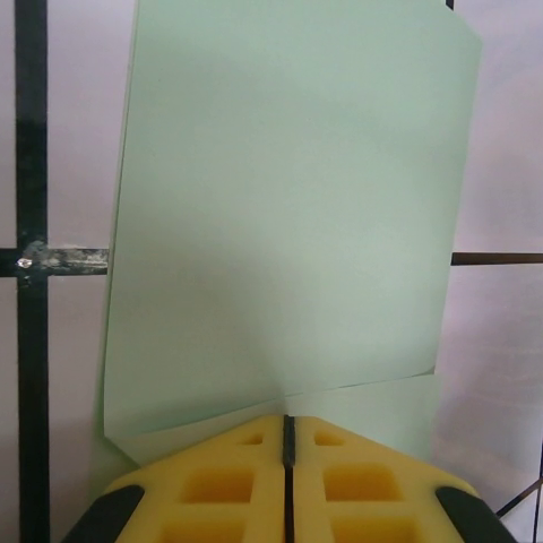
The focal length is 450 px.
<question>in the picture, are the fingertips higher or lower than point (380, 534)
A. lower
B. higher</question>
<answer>B. higher</answer>
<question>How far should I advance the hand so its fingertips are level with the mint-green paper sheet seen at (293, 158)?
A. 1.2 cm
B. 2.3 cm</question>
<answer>B. 2.3 cm</answer>
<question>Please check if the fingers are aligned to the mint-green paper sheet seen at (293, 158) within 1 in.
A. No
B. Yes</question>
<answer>A. No</answer>
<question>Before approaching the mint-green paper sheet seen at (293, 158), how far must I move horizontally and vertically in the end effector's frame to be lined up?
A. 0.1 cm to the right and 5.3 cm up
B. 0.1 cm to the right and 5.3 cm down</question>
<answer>A. 0.1 cm to the right and 5.3 cm up</answer>
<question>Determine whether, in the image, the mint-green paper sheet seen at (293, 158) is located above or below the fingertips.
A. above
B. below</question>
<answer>A. above</answer>
